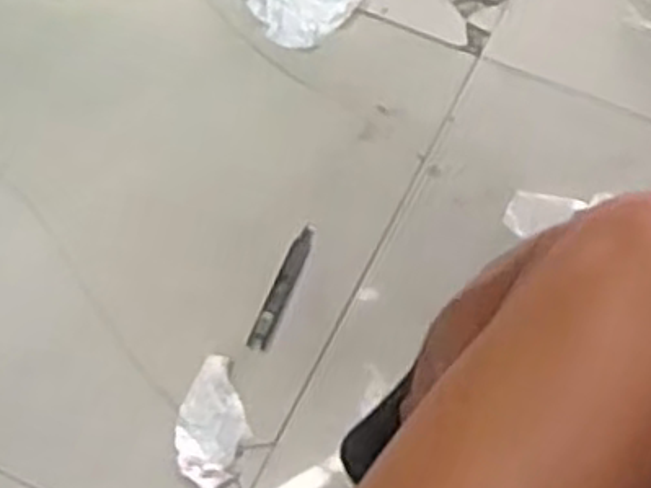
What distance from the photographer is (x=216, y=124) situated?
117.7cm

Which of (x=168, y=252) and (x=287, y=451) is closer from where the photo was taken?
(x=287, y=451)

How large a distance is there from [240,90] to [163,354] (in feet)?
1.018

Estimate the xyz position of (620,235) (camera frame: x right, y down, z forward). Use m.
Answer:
(0.145, -0.004, 0.505)

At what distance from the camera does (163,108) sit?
3.907 ft

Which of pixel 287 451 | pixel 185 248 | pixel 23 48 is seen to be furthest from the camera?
pixel 23 48

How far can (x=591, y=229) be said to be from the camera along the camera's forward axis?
521 millimetres

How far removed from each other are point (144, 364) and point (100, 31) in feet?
1.333

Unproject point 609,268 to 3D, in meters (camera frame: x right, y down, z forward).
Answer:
(0.136, 0.012, 0.496)

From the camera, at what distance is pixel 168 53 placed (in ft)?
3.998

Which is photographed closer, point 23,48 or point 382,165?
point 382,165

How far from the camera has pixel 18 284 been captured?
1.131 metres

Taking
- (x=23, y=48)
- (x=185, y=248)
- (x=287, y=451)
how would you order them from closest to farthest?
(x=287, y=451), (x=185, y=248), (x=23, y=48)

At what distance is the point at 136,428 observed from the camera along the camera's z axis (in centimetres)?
103.9

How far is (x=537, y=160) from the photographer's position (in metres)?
1.081

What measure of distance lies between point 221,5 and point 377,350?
0.453 meters

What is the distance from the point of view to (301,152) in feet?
3.767

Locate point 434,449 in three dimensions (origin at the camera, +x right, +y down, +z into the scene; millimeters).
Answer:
(52, 98, 499)

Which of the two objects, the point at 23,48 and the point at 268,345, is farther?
the point at 23,48

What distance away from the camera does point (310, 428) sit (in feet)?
3.328

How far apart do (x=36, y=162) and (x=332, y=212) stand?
326 mm

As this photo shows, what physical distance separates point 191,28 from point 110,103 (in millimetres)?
124

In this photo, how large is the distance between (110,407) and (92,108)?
0.347 m
